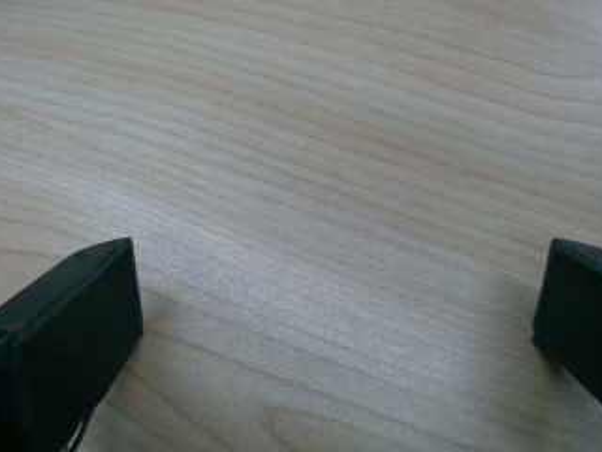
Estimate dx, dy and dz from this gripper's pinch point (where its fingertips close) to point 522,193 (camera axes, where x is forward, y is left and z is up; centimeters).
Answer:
(0.0, -5.2, 1.6)

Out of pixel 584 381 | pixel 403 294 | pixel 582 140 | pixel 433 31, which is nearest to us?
pixel 584 381

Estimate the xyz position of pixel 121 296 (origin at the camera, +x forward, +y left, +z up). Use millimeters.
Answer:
(76, 33, -13)

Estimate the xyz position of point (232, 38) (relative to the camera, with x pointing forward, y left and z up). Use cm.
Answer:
(14.1, 2.4, 6.5)

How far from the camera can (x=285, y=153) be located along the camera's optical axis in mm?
119

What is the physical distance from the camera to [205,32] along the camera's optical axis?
0.467 ft

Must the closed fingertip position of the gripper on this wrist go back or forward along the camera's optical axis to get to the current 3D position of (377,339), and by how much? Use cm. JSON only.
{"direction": "back", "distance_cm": 1.7}

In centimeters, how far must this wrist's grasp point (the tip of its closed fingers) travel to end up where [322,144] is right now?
3.2

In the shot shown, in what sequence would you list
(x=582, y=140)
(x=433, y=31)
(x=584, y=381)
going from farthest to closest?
1. (x=433, y=31)
2. (x=582, y=140)
3. (x=584, y=381)

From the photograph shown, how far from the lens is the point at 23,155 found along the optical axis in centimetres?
11.9

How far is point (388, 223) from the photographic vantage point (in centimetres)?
10.9

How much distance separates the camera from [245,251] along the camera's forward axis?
0.105 metres

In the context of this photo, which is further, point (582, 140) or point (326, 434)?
point (582, 140)

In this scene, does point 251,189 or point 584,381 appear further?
point 251,189

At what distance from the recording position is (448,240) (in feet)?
0.349

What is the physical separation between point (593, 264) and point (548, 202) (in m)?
0.047

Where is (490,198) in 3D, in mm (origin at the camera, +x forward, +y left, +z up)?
(112, -52, 7)

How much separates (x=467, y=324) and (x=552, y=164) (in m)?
0.056

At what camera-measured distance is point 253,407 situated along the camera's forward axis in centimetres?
8.9

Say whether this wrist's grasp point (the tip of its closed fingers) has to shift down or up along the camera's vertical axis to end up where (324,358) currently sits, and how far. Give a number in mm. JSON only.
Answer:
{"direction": "down", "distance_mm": 24}

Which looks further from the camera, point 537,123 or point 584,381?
point 537,123

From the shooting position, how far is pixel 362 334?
0.096 m

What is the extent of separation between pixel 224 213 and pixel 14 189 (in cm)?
6.1

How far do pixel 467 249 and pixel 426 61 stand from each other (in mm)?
68

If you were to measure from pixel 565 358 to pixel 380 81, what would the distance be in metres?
0.093

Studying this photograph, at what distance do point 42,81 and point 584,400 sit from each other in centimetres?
17.5

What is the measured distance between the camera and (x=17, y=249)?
0.347 feet
